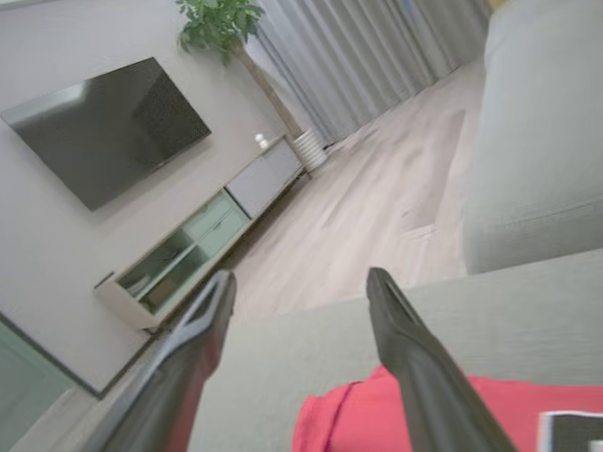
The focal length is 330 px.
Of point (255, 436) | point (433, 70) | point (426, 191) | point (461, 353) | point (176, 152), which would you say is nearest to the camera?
point (461, 353)

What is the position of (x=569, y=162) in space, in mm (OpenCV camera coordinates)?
(307, -73, 375)

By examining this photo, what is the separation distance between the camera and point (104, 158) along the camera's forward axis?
82.61 inches

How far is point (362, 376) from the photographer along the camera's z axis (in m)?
0.26

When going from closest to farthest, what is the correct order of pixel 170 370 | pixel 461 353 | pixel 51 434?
pixel 170 370, pixel 461 353, pixel 51 434

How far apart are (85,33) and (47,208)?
133.9 cm

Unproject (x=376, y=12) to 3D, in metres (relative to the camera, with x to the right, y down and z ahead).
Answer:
(0.668, -1.908, 3.039)

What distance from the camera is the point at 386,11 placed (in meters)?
3.00

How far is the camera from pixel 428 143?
1.83 metres

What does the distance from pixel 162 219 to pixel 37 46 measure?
1.33 metres

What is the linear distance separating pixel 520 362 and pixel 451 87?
2768 mm

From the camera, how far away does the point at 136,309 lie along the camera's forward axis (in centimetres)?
183.7

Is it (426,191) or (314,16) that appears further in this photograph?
(314,16)

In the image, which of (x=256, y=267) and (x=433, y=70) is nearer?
(x=256, y=267)

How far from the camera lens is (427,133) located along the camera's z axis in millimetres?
1983

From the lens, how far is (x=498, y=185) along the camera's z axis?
43.6cm

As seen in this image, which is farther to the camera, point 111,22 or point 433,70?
point 433,70

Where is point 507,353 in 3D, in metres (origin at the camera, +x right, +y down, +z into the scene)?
(0.135, 0.083, 0.205)

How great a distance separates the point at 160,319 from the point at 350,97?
113.75 inches

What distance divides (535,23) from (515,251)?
0.89 m

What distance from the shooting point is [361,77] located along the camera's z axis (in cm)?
340.1

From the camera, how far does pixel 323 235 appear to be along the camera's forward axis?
5.582 ft

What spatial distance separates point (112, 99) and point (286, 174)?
53.99 inches
